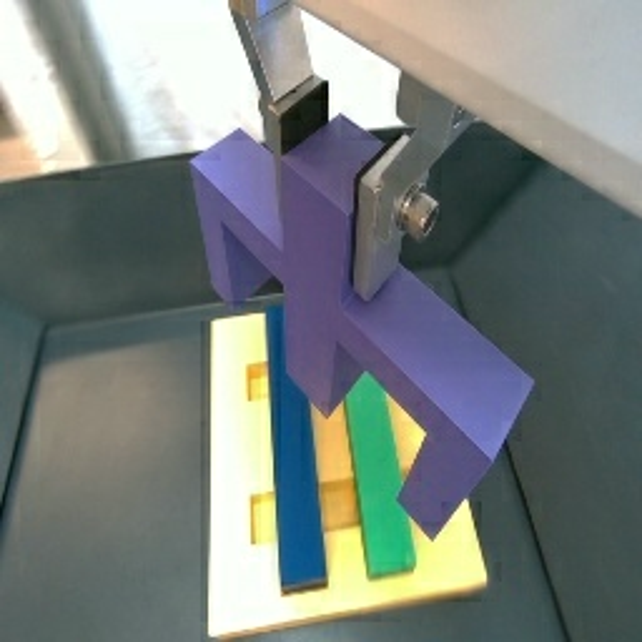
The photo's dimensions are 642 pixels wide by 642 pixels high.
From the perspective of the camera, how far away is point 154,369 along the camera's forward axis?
0.471m

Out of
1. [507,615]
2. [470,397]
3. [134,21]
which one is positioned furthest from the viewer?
[134,21]

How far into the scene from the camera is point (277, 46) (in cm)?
12.1

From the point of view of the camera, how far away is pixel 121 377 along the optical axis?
1.532ft

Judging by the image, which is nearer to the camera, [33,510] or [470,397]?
[470,397]

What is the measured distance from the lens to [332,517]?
0.368 meters

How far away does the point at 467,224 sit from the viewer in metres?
0.493

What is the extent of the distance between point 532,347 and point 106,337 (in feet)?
1.648

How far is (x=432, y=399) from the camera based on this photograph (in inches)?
5.14

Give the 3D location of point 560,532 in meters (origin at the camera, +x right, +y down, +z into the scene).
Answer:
(0.230, 0.149, 0.362)

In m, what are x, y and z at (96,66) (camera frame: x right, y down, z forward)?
(-0.242, -0.212, 0.431)

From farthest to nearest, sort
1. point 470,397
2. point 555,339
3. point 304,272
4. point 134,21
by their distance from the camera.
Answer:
point 134,21
point 555,339
point 304,272
point 470,397

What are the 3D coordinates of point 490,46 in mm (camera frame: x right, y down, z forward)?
(29, -34, 64)

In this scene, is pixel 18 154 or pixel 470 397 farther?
pixel 18 154

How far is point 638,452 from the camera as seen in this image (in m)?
0.331

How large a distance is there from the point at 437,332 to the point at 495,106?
0.084 meters

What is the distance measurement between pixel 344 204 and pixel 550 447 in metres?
0.365

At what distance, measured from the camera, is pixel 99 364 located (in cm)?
47.5

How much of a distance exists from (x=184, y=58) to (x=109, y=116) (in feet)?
0.334

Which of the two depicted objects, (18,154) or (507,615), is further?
(18,154)

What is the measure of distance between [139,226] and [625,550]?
1.699 ft

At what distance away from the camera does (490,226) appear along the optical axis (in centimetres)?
48.9

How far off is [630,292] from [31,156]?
63.4 cm
